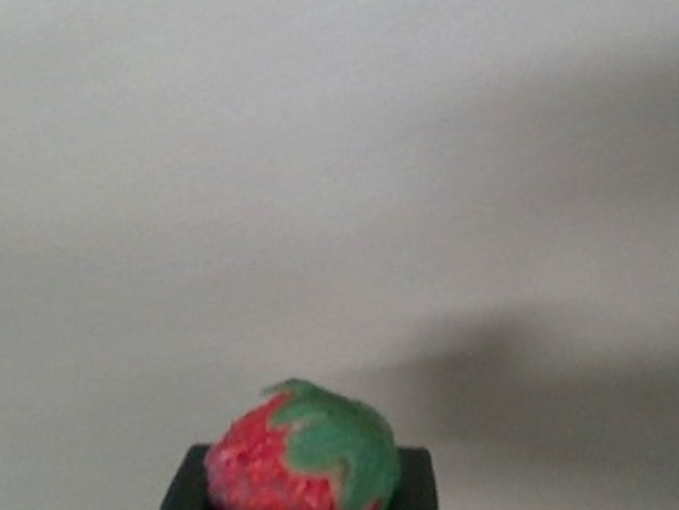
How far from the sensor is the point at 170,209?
222 mm

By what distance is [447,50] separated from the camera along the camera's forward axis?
0.625 feet

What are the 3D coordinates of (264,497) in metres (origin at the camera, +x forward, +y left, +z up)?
(0.138, 0.011, -0.038)

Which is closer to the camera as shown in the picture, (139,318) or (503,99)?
(503,99)

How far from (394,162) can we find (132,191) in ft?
0.230

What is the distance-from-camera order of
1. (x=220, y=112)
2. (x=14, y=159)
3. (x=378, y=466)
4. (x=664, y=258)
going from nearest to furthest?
1. (x=378, y=466)
2. (x=664, y=258)
3. (x=220, y=112)
4. (x=14, y=159)

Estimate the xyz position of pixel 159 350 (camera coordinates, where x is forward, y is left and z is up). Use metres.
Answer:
(0.235, 0.048, -0.025)

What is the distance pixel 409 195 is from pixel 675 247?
0.060m

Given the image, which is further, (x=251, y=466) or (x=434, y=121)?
(x=434, y=121)

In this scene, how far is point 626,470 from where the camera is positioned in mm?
205

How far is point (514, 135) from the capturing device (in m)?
0.192

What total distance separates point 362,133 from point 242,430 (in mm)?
82

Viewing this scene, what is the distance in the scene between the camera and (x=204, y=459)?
153 mm

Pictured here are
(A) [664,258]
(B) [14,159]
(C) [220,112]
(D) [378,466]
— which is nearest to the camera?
(D) [378,466]

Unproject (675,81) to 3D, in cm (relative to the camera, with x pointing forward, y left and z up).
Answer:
(17.9, -7.2, 3.7)

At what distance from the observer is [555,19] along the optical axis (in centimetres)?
18.2

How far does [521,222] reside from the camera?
197 mm

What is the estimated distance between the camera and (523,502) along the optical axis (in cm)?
21.5

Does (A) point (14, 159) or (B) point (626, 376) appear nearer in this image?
(B) point (626, 376)

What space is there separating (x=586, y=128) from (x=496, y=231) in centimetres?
3.1

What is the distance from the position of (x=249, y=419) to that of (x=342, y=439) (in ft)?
0.059

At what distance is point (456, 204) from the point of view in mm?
200

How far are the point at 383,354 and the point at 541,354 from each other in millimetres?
38
